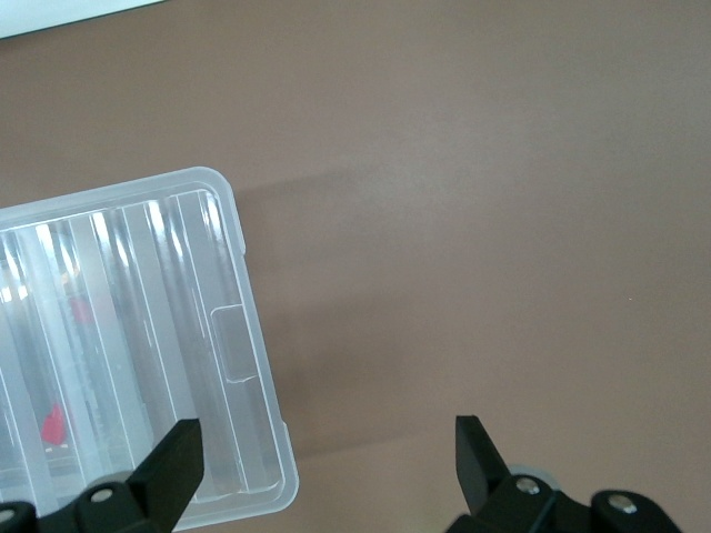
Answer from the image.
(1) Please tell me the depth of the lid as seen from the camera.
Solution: From the lens, the lid is about 480 mm away.
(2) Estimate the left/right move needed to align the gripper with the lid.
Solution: The off-center distance of the lid from the gripper centerline is 240 mm left.
